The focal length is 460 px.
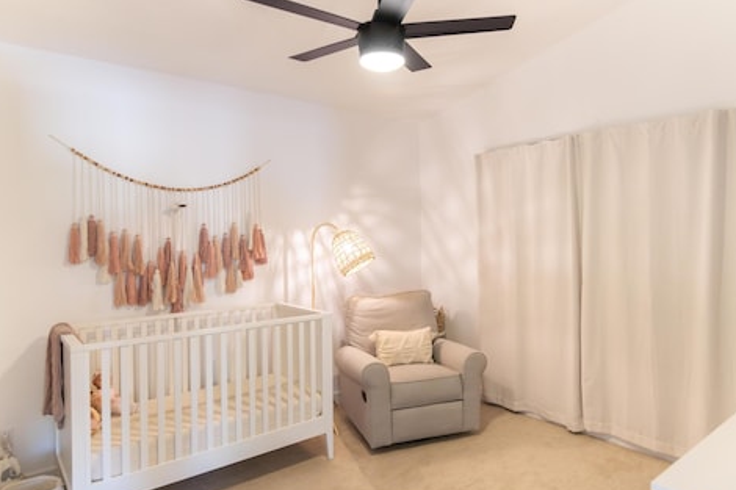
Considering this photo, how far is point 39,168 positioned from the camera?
2933mm

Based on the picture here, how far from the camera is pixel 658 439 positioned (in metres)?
2.56

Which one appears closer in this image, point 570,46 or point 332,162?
point 570,46

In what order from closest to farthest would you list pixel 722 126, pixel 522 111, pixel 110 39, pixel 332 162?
pixel 722 126 < pixel 110 39 < pixel 522 111 < pixel 332 162

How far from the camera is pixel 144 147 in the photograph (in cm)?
324

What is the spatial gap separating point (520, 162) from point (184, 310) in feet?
8.61

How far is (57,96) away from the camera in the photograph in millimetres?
2952

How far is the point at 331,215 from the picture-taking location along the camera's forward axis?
4.03 metres

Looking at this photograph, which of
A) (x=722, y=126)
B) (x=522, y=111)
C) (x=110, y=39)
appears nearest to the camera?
(x=722, y=126)

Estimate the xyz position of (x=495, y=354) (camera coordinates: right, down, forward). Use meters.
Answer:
(1.03, 0.87, 3.61)

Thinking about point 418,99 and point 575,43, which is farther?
point 418,99

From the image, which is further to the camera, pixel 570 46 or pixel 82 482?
pixel 570 46

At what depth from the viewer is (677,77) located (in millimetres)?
2406

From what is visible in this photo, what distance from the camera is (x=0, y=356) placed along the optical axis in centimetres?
287

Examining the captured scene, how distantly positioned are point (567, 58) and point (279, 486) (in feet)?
10.6

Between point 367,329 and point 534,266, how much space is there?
1.35 metres

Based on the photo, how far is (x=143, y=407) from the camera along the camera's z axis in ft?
7.83

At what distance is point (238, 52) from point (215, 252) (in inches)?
54.6

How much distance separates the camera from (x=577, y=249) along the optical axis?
117 inches

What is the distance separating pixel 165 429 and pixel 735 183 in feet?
10.5

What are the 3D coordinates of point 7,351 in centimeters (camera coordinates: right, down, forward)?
(-200, 59, 289)

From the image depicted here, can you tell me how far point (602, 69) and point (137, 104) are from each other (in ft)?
10.1

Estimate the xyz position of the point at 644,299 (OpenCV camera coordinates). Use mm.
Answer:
(1655, 327, 2593)
